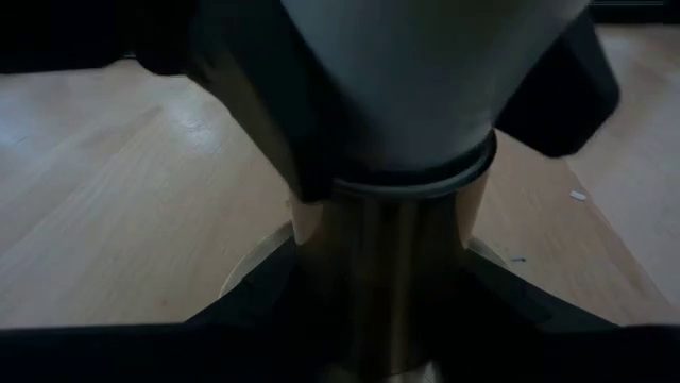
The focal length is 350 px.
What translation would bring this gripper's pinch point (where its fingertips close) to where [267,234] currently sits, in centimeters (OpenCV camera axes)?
(-4.3, -0.1, 4.2)

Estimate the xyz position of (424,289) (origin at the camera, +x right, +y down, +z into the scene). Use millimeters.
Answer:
(18, 21, 75)

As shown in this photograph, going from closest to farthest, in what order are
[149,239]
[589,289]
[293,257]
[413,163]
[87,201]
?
[413,163] → [293,257] → [589,289] → [149,239] → [87,201]

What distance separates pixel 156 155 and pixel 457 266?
189 millimetres

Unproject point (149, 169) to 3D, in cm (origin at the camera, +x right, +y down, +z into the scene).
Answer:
(-10.8, -1.4, 19.1)

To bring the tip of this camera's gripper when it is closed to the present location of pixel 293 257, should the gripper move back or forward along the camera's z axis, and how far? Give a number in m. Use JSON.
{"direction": "back", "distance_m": 0.022}

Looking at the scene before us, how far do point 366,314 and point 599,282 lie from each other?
0.104 meters

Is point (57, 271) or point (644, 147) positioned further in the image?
point (644, 147)

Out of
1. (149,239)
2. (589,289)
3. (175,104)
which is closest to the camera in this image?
(589,289)

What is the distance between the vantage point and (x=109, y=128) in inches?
9.00

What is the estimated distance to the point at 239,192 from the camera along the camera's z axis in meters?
0.176

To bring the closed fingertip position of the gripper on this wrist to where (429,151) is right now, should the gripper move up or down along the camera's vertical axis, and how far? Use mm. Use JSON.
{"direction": "up", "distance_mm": 26}

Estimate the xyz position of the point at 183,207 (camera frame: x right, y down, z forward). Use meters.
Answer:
(-0.078, 0.007, 0.167)

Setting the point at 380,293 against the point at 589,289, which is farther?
the point at 589,289

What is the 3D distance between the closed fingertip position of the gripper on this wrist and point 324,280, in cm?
3.5

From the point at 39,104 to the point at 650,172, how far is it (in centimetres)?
40.6

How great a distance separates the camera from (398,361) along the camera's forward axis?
0.089m

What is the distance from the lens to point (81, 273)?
139 millimetres

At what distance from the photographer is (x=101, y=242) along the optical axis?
15.1 centimetres

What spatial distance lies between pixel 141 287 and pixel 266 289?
89mm

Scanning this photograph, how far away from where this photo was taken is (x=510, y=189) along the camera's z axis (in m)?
0.171

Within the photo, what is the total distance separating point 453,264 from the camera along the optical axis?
0.075 meters

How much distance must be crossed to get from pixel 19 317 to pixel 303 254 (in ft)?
0.397

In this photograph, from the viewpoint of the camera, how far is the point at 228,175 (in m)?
0.187

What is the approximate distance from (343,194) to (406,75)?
0.075 ft

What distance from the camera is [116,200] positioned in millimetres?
172

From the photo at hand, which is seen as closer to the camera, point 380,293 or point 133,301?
point 380,293
